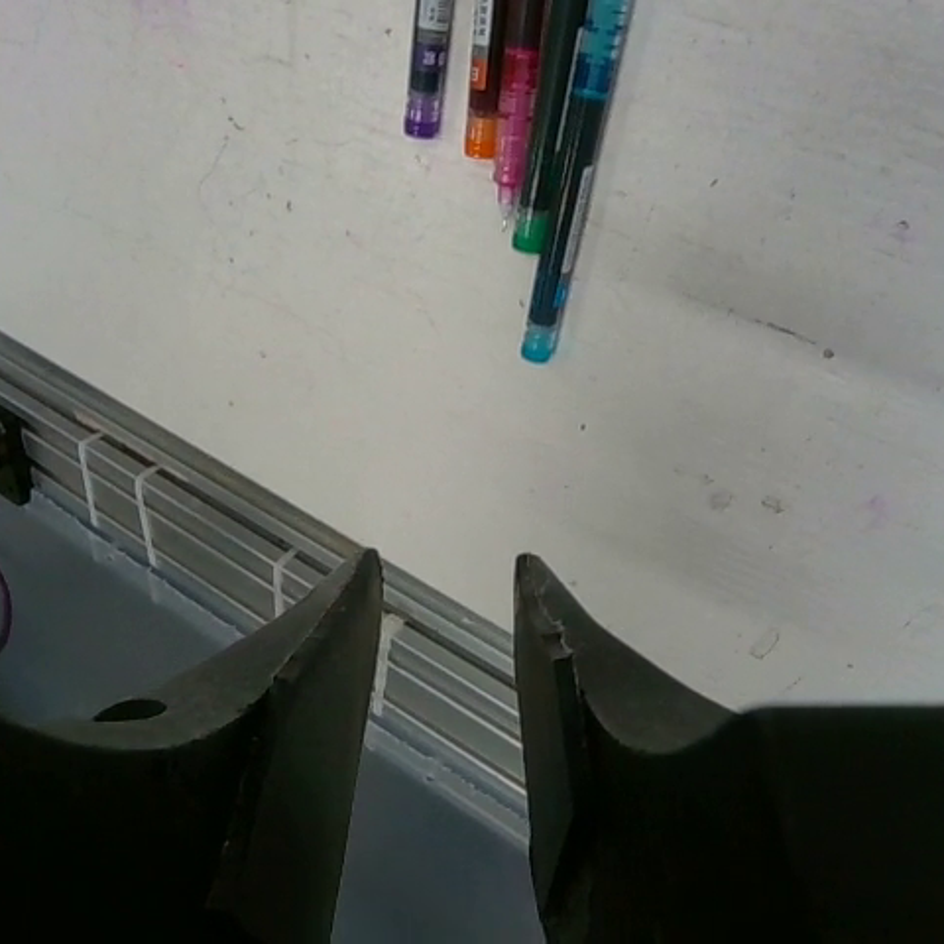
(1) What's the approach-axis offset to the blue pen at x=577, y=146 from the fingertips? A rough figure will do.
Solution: That'd be 113 millimeters.
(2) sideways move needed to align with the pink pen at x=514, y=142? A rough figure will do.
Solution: 15 millimeters to the right, approximately.
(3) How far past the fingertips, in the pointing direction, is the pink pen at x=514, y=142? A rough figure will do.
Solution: About 122 millimeters.
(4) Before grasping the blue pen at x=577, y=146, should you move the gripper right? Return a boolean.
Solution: True
